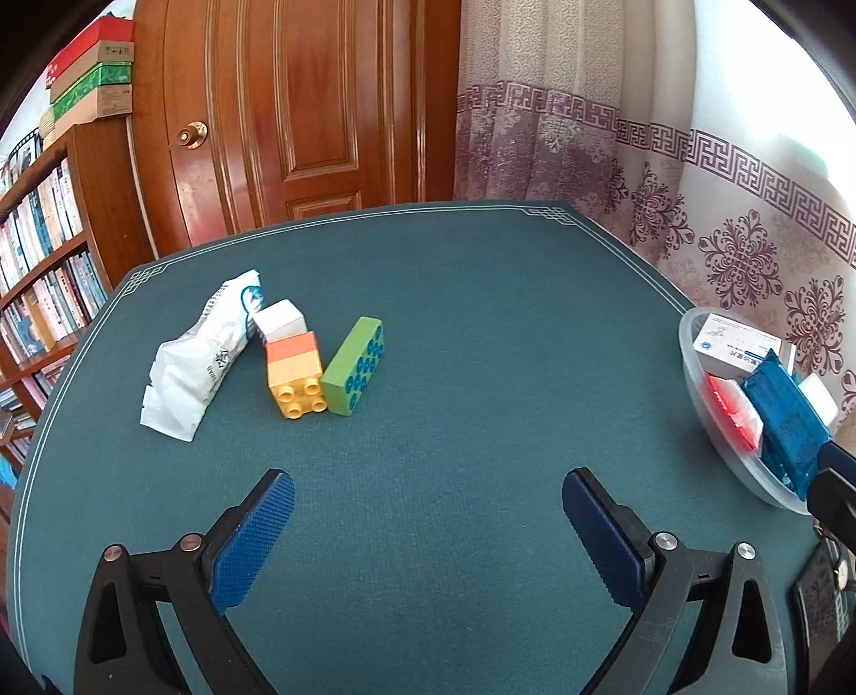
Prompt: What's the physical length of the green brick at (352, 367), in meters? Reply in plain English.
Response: At its longest, the green brick at (352, 367) measures roughly 0.066m.

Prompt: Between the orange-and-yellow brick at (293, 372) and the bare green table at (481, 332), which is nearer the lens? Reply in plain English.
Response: From the camera's viewpoint, the closer of the bare green table at (481, 332) and the orange-and-yellow brick at (293, 372) is the orange-and-yellow brick.

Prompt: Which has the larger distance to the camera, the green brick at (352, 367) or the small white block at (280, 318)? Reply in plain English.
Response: Of the green brick at (352, 367) and the small white block at (280, 318), the more distant from the viewpoint is the small white block.

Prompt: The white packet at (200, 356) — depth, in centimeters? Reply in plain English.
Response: The white packet at (200, 356) has a depth from the camera of 17.2cm.

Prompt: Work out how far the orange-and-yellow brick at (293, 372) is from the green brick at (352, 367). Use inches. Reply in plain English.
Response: The distance of the orange-and-yellow brick at (293, 372) from the green brick at (352, 367) is about 1.3in.

